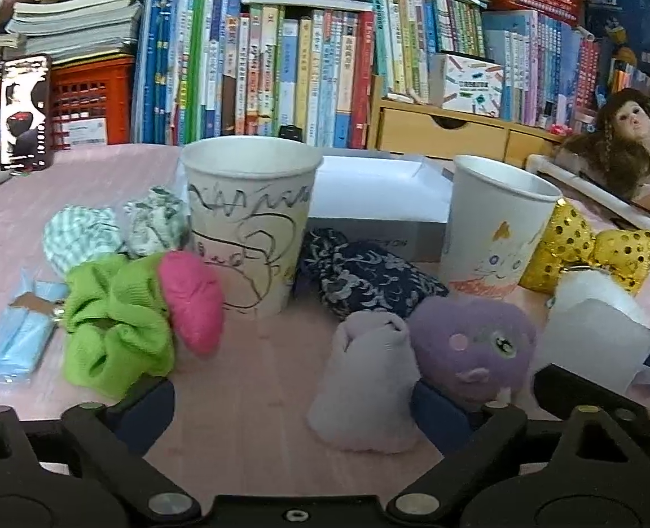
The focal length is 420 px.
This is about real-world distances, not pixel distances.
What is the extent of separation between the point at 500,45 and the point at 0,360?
2.652 ft

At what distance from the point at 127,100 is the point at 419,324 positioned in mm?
538

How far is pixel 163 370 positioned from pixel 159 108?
0.506 meters

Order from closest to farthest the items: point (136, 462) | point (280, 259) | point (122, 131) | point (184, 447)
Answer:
point (136, 462) → point (184, 447) → point (280, 259) → point (122, 131)

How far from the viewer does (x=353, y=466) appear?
15.6 cm

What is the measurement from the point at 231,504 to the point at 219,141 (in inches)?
8.58

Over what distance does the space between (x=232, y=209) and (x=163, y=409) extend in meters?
0.106

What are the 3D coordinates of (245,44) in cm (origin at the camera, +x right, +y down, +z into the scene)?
(-11.6, -33.5, 57.1)

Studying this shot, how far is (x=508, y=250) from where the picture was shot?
24.1 cm

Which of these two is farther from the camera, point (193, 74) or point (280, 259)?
point (193, 74)

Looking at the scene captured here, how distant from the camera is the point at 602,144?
1.756ft

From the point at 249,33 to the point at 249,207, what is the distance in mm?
499

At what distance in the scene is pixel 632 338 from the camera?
15.9cm

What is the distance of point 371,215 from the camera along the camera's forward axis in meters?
0.389

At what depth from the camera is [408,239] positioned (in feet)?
0.997

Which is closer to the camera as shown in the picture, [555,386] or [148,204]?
[555,386]

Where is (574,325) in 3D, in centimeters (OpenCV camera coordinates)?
(11.7, 2.7, 17.0)

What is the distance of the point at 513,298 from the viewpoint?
0.961 ft

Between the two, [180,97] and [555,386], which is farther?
[180,97]

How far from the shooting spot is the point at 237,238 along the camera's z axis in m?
0.204

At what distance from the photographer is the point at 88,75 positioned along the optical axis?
482 mm

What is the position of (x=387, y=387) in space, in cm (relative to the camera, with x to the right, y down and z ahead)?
(2.3, 4.5, 14.8)

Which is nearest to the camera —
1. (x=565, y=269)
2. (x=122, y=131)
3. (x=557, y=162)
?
(x=565, y=269)
